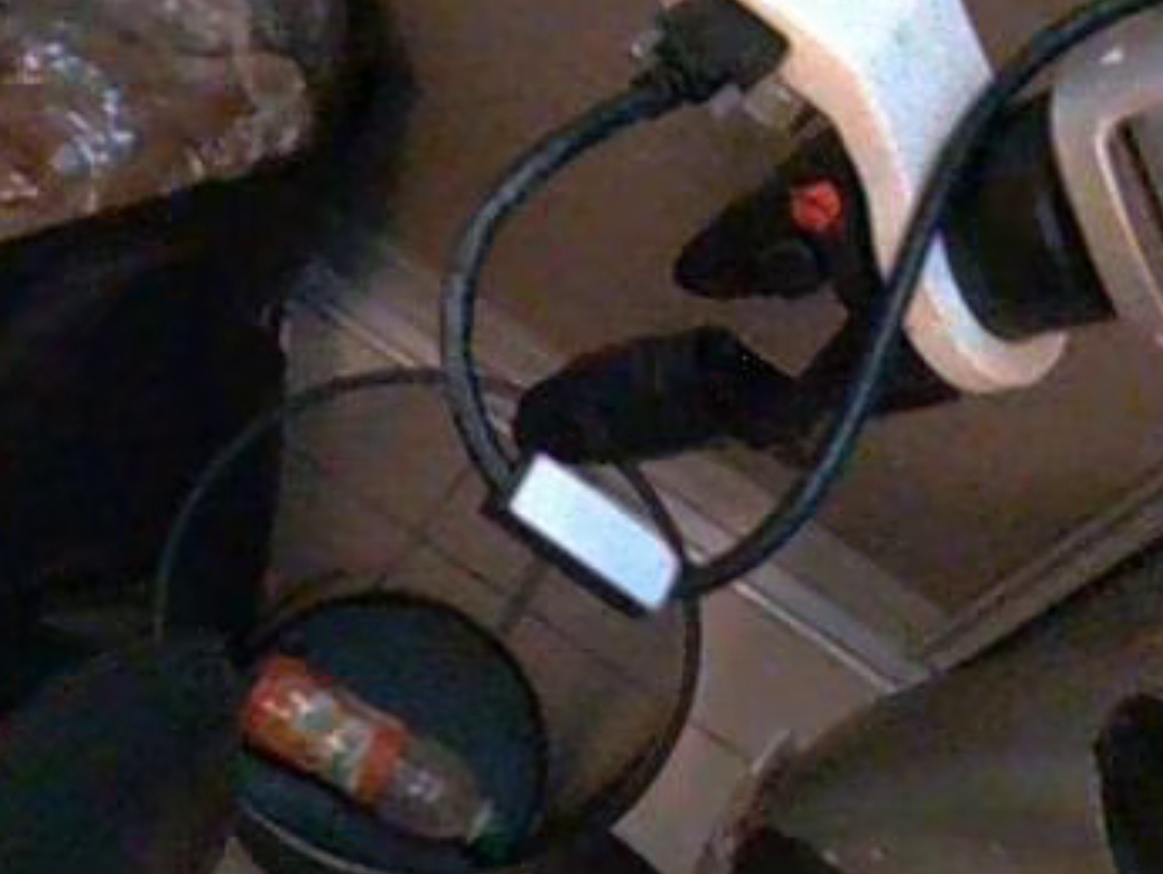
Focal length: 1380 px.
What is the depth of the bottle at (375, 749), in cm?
73.7
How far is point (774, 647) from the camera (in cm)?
89.7
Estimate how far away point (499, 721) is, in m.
0.80
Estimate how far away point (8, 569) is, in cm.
70.6
